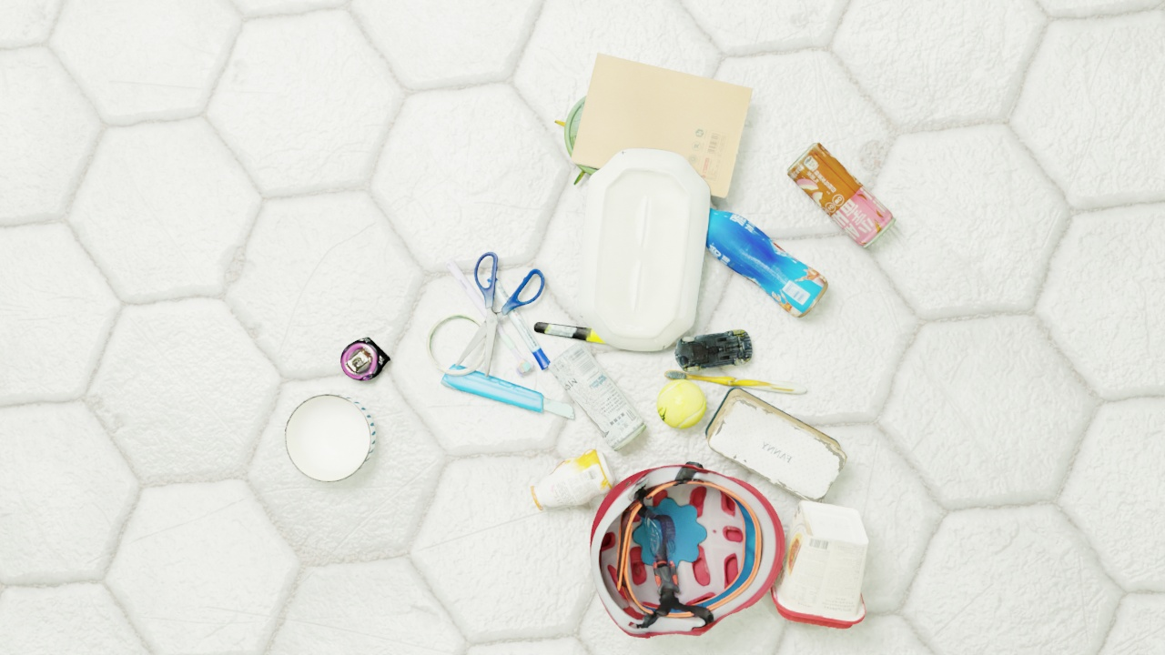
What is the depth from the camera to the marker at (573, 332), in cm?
113.5
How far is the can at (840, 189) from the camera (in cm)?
109.6
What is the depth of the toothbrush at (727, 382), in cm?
111.9
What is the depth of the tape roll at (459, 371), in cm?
113.3
